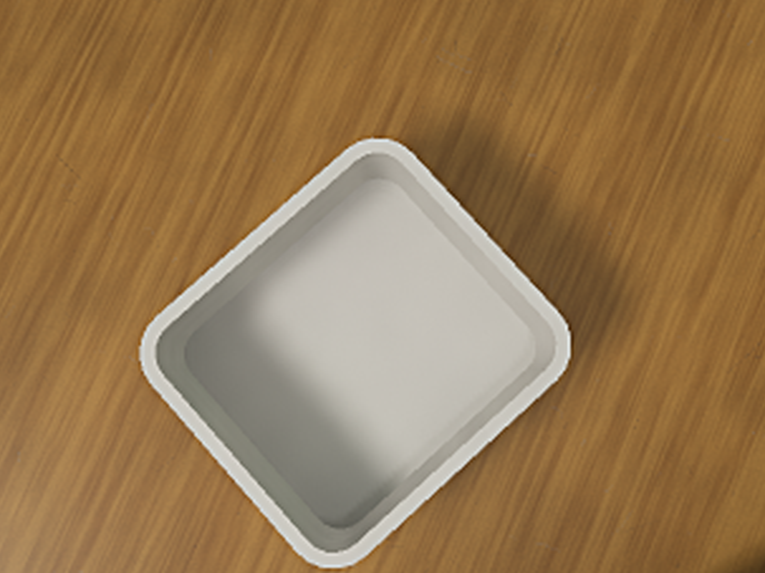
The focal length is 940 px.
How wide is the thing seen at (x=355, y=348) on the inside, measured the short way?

about 3.4 inches

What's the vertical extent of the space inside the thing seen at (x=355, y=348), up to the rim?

about 1.6 inches

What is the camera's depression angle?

about 85°

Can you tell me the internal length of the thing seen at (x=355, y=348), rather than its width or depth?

about 3.8 inches

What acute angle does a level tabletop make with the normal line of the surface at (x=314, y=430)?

about 90°

